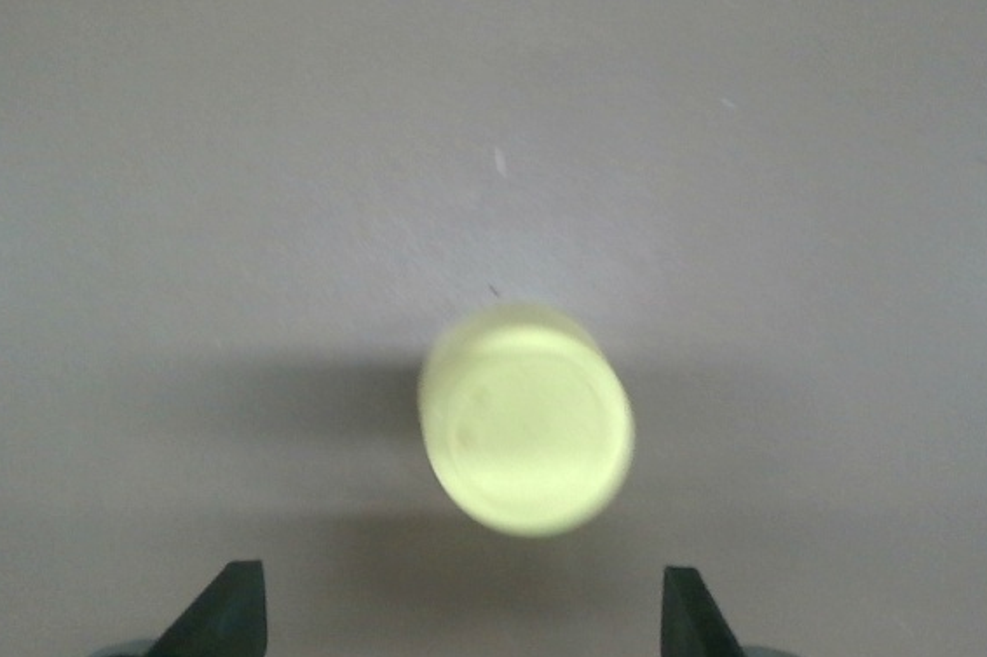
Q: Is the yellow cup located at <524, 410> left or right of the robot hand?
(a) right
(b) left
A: a
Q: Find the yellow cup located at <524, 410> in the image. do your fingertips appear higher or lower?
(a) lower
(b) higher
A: a
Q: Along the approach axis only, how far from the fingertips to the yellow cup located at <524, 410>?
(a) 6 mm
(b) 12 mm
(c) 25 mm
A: c
